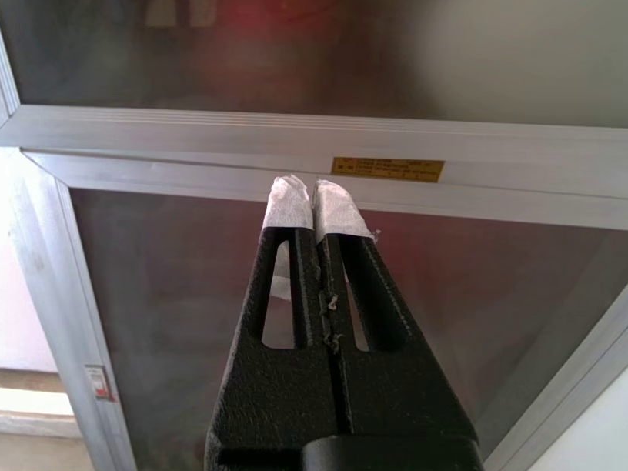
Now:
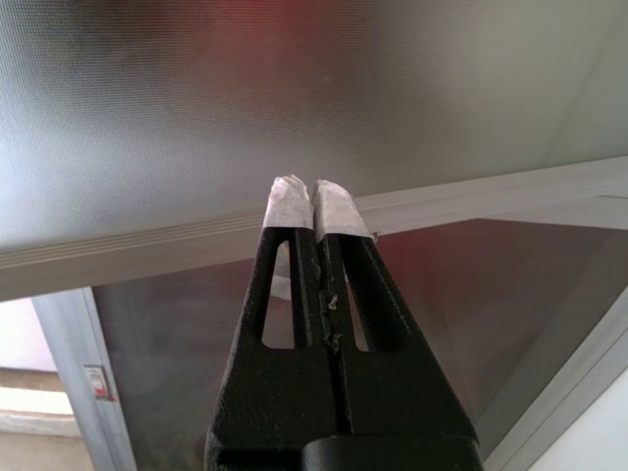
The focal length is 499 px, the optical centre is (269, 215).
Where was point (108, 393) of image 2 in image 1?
[108, 394]
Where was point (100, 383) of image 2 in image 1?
[101, 384]
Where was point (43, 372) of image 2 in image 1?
[44, 373]
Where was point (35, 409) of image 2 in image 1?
[35, 409]
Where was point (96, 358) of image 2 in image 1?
[97, 358]
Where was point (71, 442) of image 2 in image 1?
[71, 442]
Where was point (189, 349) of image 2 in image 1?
[190, 349]
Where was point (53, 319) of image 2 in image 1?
[53, 318]
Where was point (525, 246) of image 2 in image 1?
[524, 246]
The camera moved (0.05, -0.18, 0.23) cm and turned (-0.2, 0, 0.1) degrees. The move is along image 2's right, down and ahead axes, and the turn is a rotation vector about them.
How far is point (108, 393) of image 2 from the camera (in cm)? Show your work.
In image 1: (108, 394)
Lens distortion: small
With the camera's turn undone = (108, 394) rotated by (0.2, 0, -0.1) degrees = (109, 392)
Parallax in x = 109 − 108 = 1 px, too small to triangulate
Depth ≈ 67.1 cm
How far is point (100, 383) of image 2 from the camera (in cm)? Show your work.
In image 1: (101, 384)
Lens distortion: small
With the camera's turn undone = (101, 384) rotated by (0.2, 0, -0.1) degrees = (101, 382)
Parallax in x = 101 − 100 = 1 px, too small to triangulate
Depth ≈ 65.7 cm
